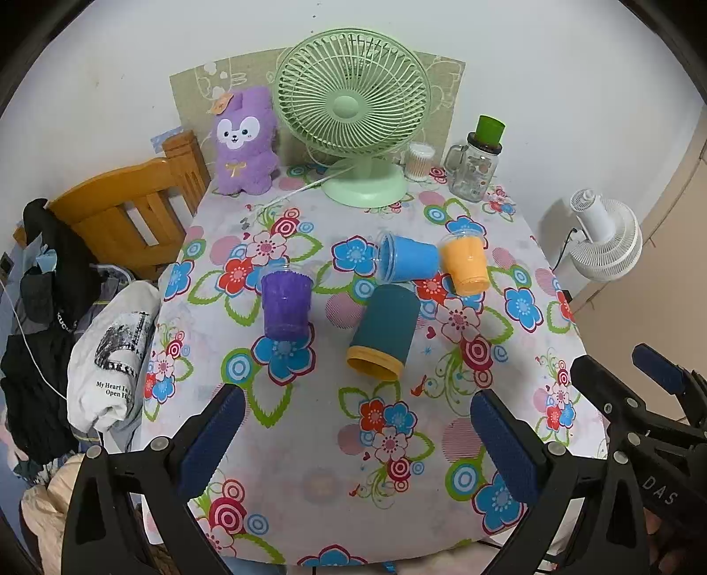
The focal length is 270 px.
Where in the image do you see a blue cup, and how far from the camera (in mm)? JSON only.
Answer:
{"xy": [408, 259], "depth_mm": 354}

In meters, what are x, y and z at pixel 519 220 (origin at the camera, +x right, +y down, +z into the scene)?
(0.368, -0.197, 0.507)

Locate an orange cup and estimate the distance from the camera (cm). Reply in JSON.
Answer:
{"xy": [465, 265], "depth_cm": 35.9}

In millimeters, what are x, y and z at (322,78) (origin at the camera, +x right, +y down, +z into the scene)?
(-41, -284, 246)

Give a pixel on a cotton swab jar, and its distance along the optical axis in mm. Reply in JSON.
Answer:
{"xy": [420, 161], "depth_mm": 499}

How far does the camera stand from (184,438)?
0.227 feet

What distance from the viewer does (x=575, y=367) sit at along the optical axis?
110 millimetres

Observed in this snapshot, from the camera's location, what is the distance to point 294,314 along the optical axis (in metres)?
0.313

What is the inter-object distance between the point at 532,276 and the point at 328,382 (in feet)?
1.328

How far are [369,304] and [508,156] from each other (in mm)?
595

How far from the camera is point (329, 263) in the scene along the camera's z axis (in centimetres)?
41.4

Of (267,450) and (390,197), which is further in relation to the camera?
(390,197)

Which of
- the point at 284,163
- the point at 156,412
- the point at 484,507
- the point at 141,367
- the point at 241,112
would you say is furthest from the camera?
the point at 284,163

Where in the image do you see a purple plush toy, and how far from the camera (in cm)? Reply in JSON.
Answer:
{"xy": [245, 141], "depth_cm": 40.8}

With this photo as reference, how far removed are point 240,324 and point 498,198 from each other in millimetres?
601

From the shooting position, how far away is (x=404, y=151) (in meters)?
0.546

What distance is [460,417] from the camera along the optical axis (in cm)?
30.4

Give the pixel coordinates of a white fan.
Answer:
(606, 239)

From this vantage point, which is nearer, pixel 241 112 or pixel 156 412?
pixel 156 412

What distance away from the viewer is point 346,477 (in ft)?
0.874

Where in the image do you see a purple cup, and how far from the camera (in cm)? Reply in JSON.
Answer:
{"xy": [285, 304], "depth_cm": 31.0}

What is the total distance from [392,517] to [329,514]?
0.236ft

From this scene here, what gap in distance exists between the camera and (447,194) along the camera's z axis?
1.721 ft
